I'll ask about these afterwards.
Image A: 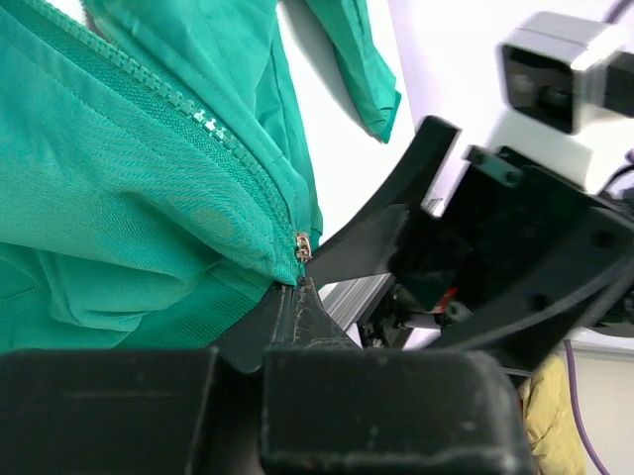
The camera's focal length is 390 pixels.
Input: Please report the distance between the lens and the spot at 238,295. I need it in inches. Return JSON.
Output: {"result_in": 6.1}
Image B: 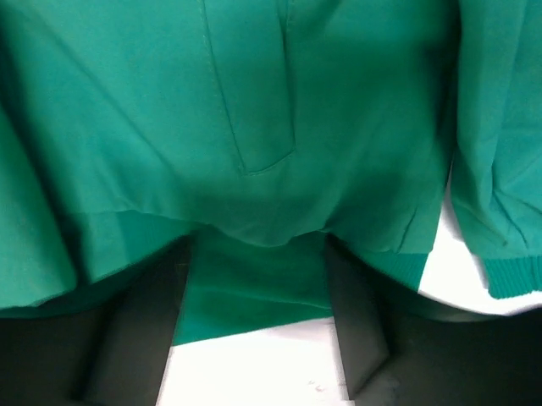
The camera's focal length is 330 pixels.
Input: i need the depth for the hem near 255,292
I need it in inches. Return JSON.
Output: {"result_in": 6.4}
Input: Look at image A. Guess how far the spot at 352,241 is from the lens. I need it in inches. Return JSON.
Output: {"result_in": 8.3}
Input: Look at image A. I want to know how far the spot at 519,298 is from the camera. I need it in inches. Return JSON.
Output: {"result_in": 6.1}
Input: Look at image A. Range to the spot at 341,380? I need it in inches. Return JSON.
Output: {"result_in": 1.3}
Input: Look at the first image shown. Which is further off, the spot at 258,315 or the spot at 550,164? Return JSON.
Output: {"result": "spot at 550,164"}
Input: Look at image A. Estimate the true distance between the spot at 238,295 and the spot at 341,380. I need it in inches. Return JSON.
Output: {"result_in": 5.0}
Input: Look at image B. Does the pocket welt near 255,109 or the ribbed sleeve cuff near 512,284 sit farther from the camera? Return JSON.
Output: {"result": "ribbed sleeve cuff"}
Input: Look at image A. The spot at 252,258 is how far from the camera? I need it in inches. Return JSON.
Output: {"result_in": 4.9}
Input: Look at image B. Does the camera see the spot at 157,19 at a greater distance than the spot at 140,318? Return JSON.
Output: {"result": true}
